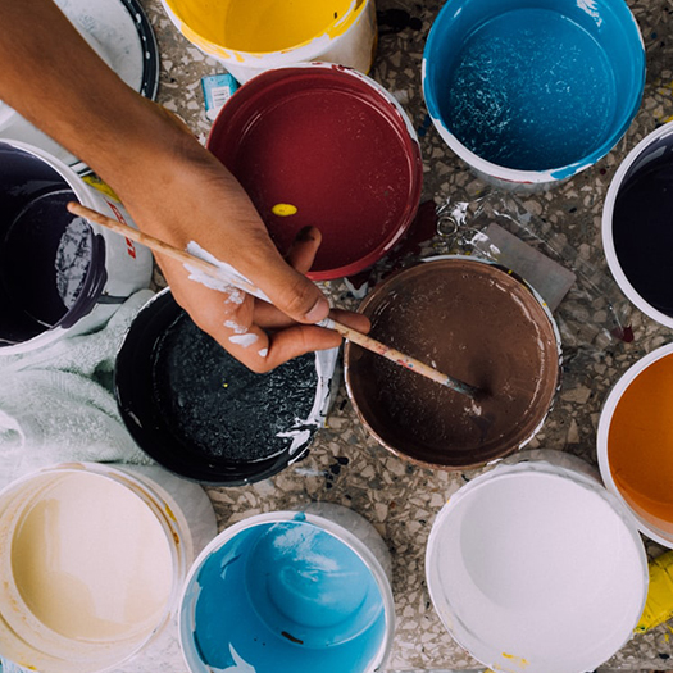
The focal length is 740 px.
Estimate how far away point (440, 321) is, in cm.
55.2
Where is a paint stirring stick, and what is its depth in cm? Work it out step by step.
Location: (257, 294)
Opposite edges: (68, 205), (476, 394)
Size in the image = sqrt((476 - 68)**2 + (394 - 205)**2) = 450 px
Actual size ~ 27.8 cm
Depth = focal length * actual size / size in the image = 740 * 27.8 / 450 = 45.7 cm
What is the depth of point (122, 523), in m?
0.573
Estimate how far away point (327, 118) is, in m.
0.561
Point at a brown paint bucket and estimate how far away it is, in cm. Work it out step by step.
Location: (464, 349)
Opposite edges: (398, 454), (513, 274)
Size in the image = sqrt((513 - 398)**2 + (454 - 274)**2) = 214 px
Actual size ~ 15.8 cm
Depth = focal length * actual size / size in the image = 740 * 15.8 / 214 = 54.6 cm
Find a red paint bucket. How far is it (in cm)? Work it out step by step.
Location: (324, 160)
Opposite edges: (248, 83), (396, 242)
Size in the image = sqrt((396 - 248)**2 + (242 - 83)**2) = 217 px
Actual size ~ 16.3 cm
Depth = focal length * actual size / size in the image = 740 * 16.3 / 217 = 55.6 cm
